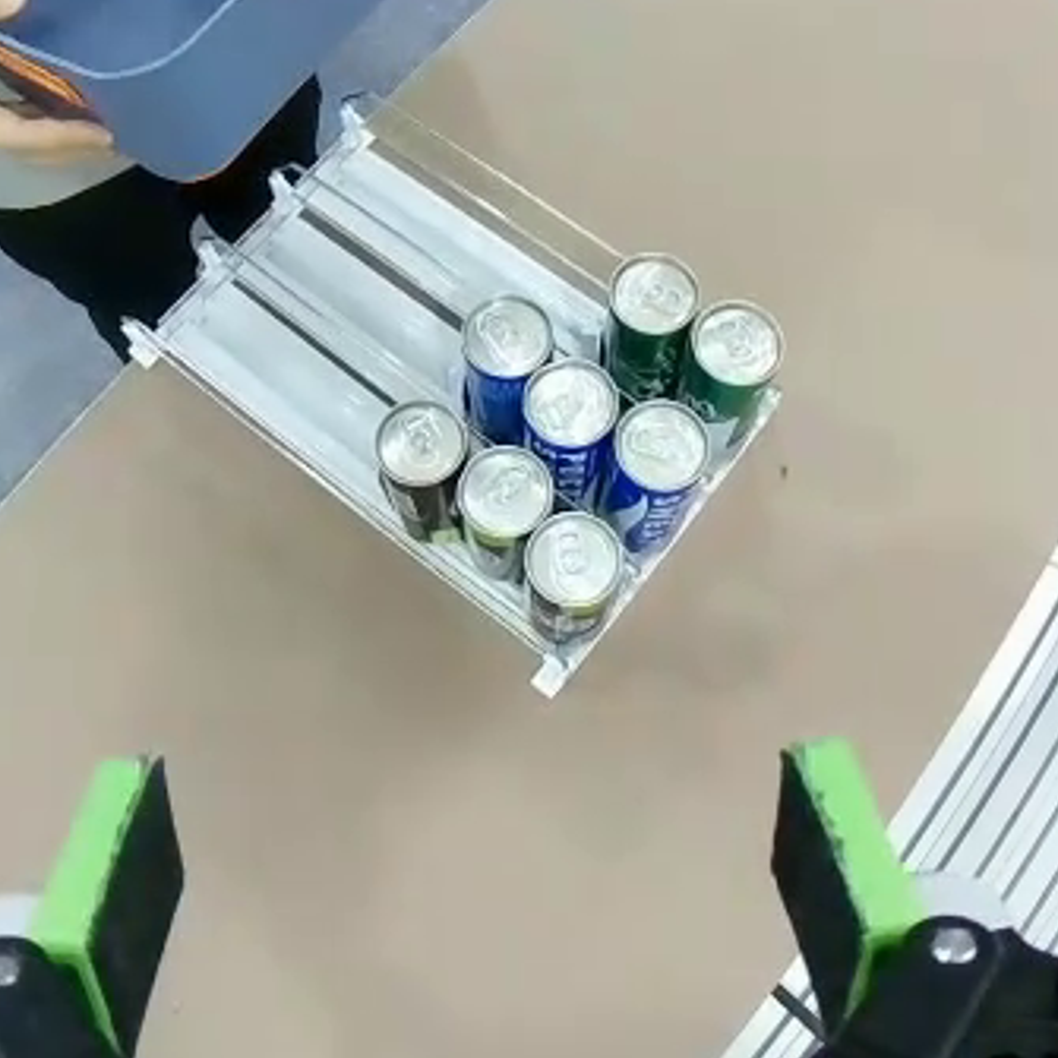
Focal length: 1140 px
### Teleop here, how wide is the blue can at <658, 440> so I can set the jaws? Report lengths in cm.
4.4

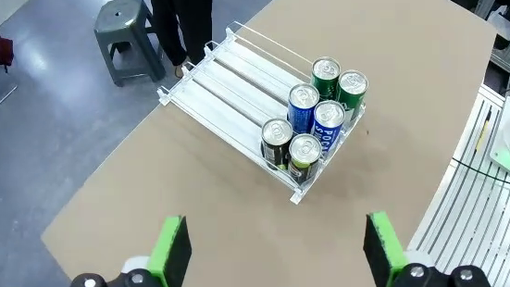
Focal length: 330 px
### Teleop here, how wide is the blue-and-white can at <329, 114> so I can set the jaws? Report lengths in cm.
4.4

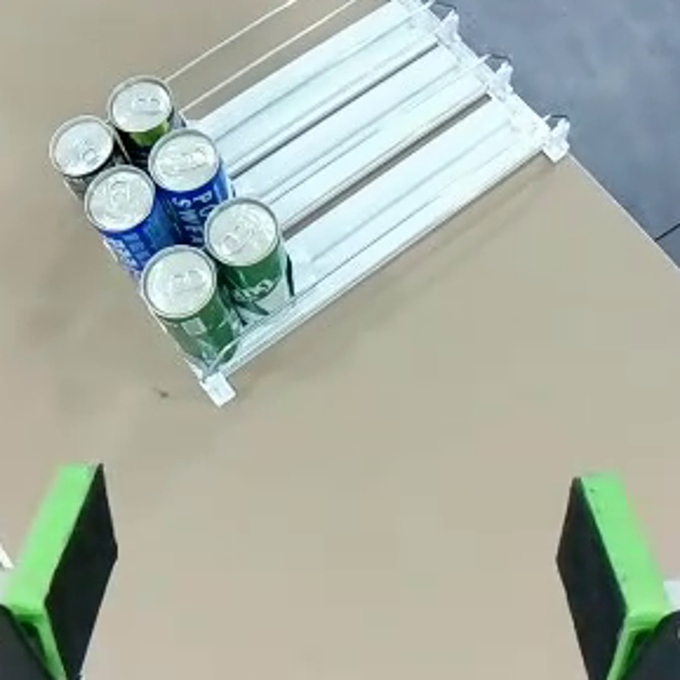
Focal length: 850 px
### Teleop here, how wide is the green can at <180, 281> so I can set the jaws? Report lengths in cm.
4.4

